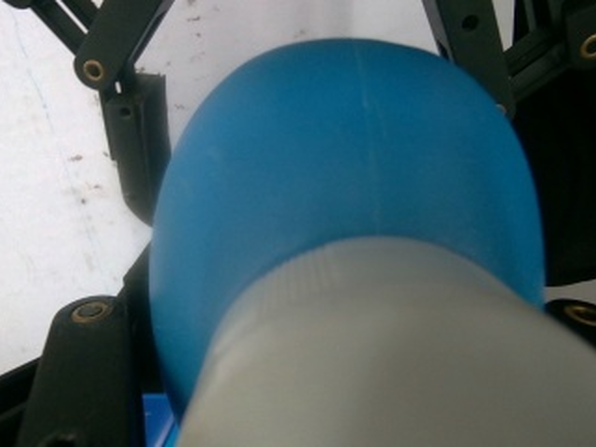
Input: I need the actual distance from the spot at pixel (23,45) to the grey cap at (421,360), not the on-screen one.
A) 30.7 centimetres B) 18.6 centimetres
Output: A
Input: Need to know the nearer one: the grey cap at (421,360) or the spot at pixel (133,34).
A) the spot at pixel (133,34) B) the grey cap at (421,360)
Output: B
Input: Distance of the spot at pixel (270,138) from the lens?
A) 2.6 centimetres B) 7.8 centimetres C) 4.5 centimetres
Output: B
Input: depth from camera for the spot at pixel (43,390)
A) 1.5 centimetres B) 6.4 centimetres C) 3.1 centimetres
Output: B
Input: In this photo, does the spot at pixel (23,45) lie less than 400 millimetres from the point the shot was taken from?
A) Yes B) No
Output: A
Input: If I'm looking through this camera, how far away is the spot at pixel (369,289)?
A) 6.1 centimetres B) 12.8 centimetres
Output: A
